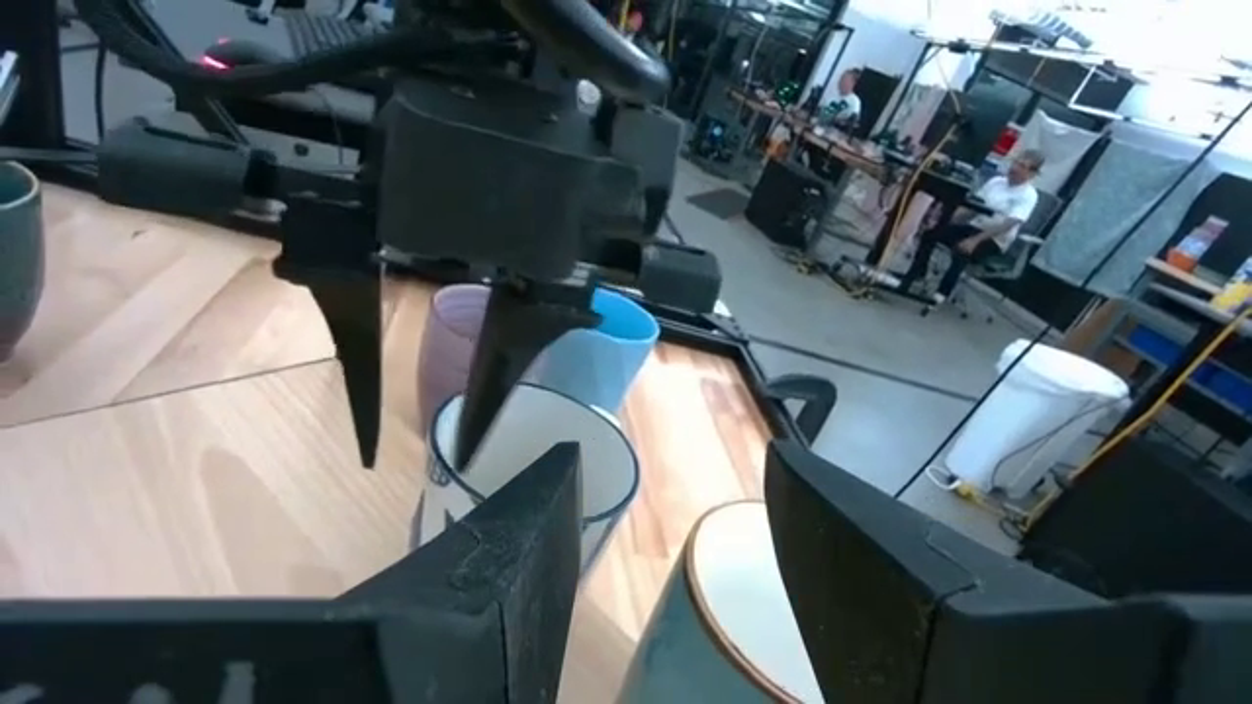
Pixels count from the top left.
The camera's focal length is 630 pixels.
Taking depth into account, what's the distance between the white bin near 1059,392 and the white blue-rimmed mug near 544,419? About 263.3 cm.
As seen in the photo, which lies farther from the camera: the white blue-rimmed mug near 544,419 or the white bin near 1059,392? The white bin.
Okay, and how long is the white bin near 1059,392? About 66.6 cm.
